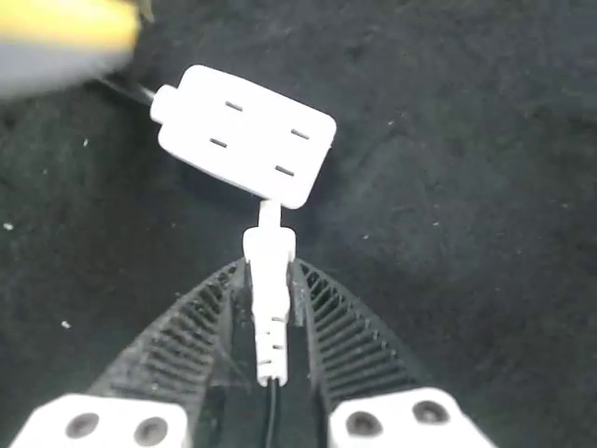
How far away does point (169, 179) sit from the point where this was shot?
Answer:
0.147m
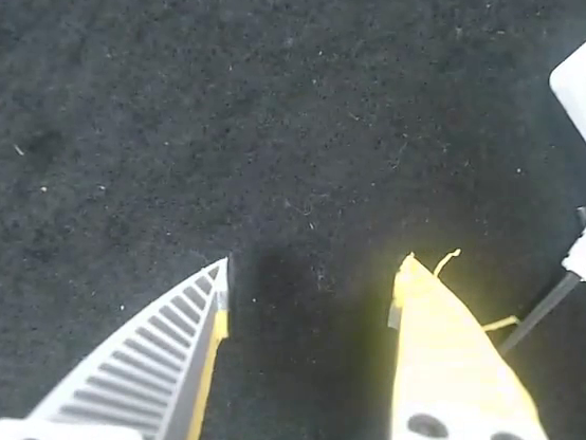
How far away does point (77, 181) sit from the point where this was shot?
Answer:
0.132m
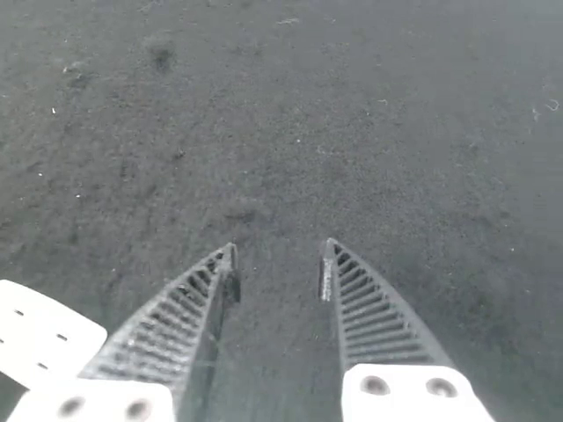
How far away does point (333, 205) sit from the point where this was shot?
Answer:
0.207m
